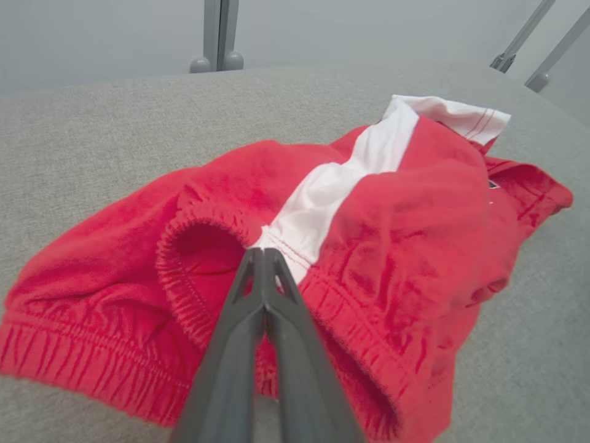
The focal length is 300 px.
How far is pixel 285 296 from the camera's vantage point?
83 mm

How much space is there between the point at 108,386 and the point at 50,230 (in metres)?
0.102

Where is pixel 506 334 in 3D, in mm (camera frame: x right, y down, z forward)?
(124, 66, 179)

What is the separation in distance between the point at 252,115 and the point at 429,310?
0.672ft

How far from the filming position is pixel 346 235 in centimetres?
12.0

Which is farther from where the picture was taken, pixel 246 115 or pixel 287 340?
pixel 246 115

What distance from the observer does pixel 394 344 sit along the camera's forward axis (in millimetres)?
107

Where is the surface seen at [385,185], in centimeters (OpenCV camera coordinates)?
(3.9, -1.5, 13.5)

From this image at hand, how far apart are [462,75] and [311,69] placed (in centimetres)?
24.1

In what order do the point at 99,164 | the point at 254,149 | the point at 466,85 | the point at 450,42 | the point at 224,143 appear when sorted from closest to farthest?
the point at 254,149 → the point at 99,164 → the point at 224,143 → the point at 466,85 → the point at 450,42

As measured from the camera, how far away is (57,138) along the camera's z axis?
0.191m

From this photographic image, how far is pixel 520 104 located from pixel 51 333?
21.59 inches

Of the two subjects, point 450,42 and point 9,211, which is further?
point 450,42

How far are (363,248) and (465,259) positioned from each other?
48 mm

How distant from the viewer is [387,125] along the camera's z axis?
208 mm

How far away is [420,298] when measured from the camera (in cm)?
11.1

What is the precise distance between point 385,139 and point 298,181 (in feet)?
0.288

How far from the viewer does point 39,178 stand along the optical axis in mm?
166

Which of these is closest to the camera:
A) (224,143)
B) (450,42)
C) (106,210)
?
(106,210)

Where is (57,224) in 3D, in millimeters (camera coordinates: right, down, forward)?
(-125, 2, 149)

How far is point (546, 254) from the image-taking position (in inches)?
9.11

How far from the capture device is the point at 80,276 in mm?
97

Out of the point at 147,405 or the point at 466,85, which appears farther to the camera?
the point at 466,85
